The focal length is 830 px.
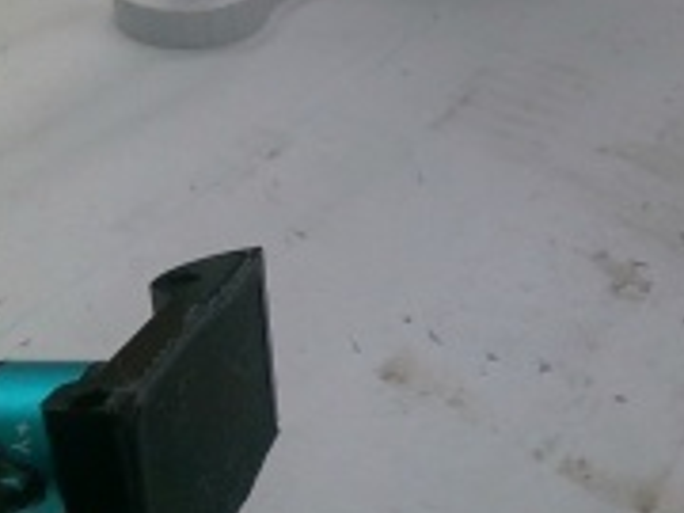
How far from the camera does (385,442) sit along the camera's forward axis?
197 millimetres

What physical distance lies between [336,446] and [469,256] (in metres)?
0.08

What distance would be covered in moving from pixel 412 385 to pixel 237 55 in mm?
172

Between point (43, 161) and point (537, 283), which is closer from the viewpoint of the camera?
point (537, 283)

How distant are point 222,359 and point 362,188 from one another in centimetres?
17.9

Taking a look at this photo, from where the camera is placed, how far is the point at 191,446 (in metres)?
0.09

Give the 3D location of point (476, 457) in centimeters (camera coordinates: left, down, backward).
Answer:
(-3.2, 4.8, -19.3)

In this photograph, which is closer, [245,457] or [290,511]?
[245,457]

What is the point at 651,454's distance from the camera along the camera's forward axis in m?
0.19

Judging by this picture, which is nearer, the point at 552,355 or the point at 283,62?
the point at 552,355

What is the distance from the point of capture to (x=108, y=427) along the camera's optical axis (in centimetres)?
7.3

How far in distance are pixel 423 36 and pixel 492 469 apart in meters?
0.21

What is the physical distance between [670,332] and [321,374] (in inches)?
3.83

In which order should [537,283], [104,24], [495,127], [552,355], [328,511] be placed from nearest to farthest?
[328,511]
[552,355]
[537,283]
[495,127]
[104,24]

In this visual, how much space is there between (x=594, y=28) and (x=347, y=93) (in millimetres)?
120

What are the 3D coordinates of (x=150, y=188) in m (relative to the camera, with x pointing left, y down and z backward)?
(0.058, -0.021, -0.270)

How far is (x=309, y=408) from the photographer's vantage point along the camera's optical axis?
0.20 m

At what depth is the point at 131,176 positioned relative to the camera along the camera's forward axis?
0.27 metres

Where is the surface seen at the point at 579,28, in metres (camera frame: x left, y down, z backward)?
(-0.103, -0.099, -0.349)

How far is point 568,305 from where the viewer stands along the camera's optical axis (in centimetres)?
22.8

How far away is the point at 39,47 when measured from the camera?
333mm

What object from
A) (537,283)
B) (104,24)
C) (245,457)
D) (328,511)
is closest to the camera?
(245,457)

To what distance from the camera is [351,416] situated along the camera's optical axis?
0.20 meters
